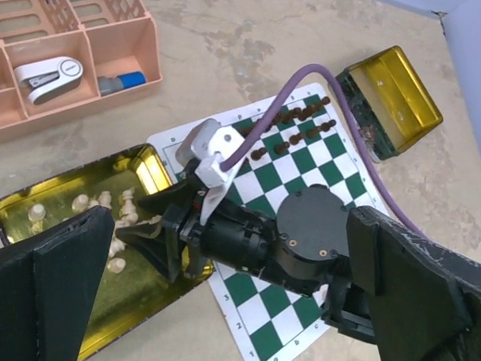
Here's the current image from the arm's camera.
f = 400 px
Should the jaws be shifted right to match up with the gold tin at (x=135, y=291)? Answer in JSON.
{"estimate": false}

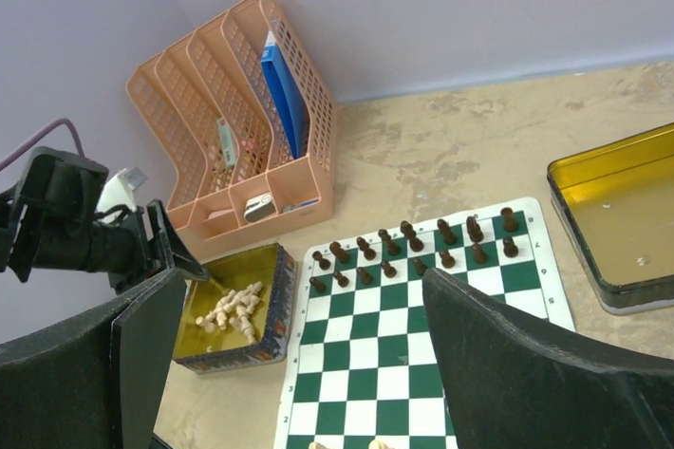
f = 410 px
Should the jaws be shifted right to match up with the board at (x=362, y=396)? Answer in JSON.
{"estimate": true}

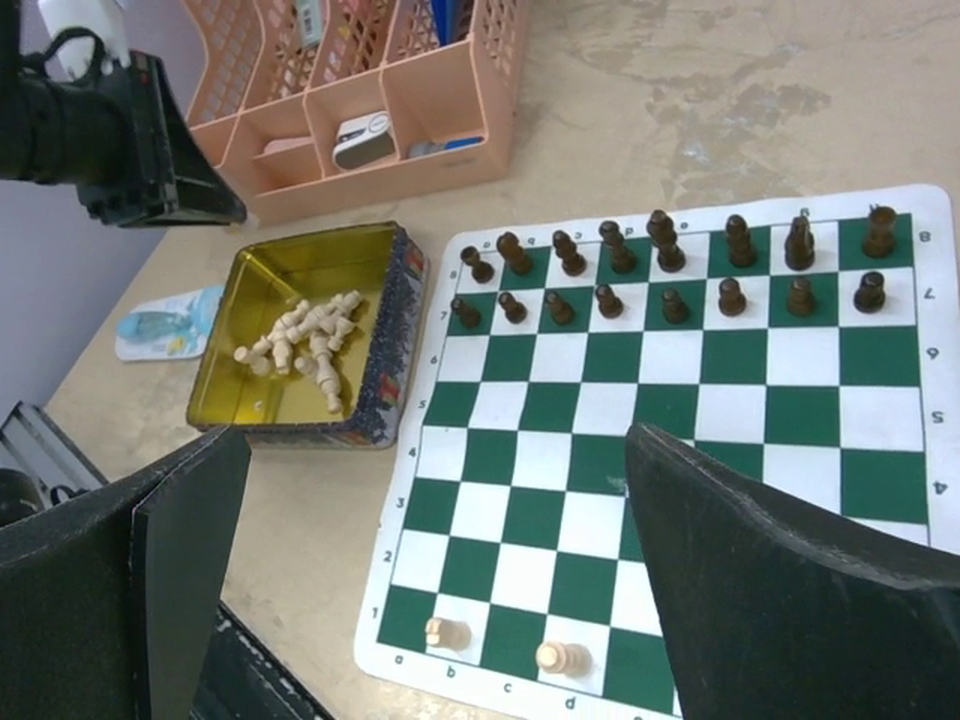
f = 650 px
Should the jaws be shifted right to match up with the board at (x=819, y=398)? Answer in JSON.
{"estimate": true}

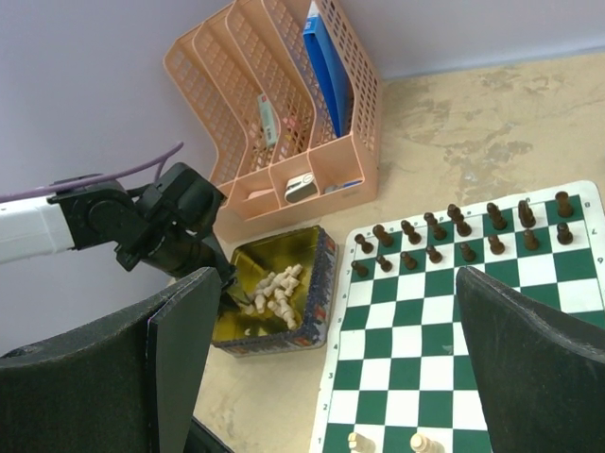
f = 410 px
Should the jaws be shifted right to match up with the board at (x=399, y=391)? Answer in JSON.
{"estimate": true}

